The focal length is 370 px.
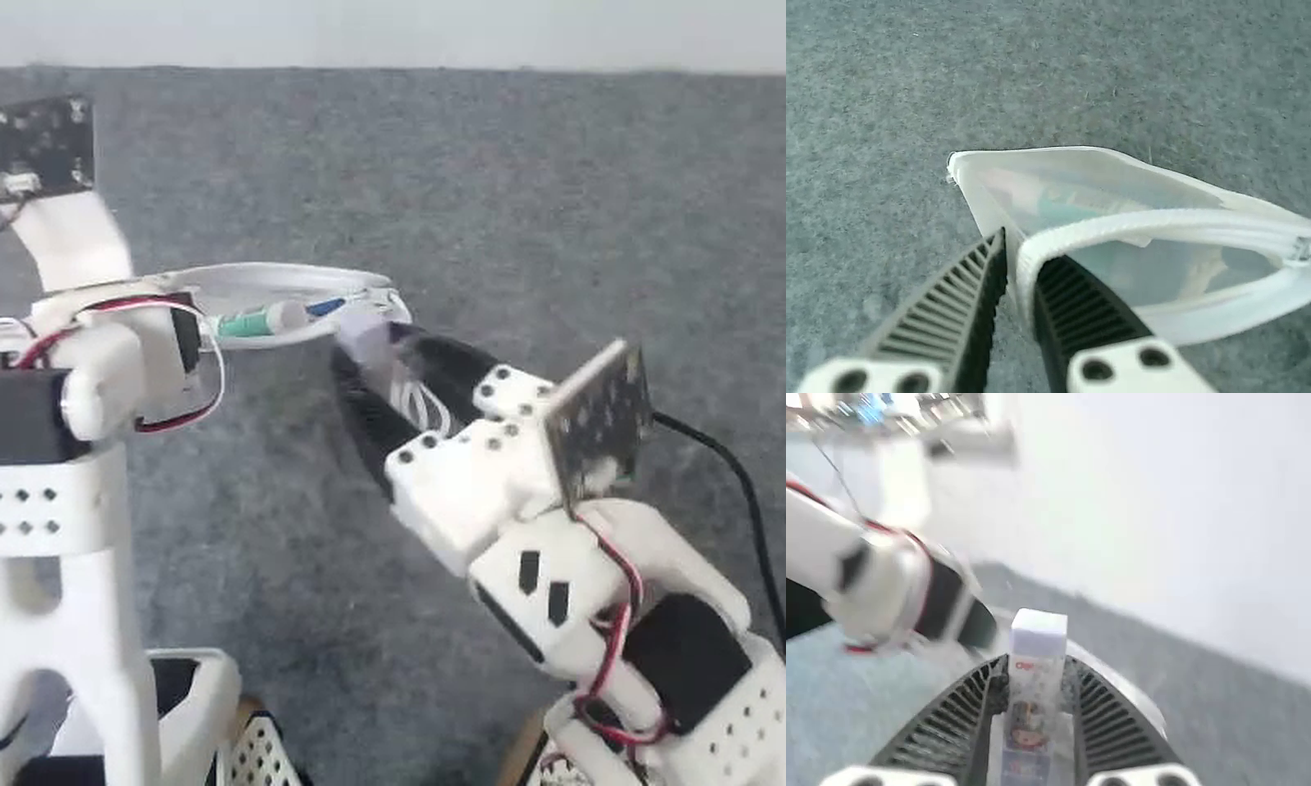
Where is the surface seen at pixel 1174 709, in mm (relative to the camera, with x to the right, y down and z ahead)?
(133, 136, 419)

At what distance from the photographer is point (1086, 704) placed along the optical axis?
0.10m

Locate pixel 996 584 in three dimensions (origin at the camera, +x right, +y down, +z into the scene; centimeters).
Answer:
(-11.6, -1.1, 71.5)

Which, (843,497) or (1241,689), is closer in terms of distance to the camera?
(1241,689)

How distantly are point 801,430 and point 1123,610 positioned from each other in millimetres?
1176

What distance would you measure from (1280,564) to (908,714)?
0.47 meters

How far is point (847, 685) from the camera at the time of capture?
18.49 inches

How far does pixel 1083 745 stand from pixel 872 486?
1.12 m

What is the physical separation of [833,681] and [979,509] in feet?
1.43

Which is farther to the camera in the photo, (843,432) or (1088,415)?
(843,432)

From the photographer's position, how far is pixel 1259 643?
1.636ft

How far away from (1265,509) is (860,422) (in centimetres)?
94.2

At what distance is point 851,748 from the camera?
1.271 feet

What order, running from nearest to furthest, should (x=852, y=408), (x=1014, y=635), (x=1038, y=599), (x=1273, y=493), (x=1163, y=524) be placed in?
(x=1014, y=635), (x=1273, y=493), (x=1163, y=524), (x=1038, y=599), (x=852, y=408)

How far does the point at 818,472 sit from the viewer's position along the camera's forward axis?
1.21 metres

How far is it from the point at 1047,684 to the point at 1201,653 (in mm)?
449

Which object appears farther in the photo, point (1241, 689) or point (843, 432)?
point (843, 432)

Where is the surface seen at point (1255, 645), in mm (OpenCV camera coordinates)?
(270, 76, 502)

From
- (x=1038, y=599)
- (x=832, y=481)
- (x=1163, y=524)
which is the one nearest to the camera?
(x=1163, y=524)

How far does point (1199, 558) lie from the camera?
1.688 feet

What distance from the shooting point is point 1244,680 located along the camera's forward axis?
0.46 meters

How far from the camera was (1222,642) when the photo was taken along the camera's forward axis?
0.53 meters

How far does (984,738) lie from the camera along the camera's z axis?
0.10 metres
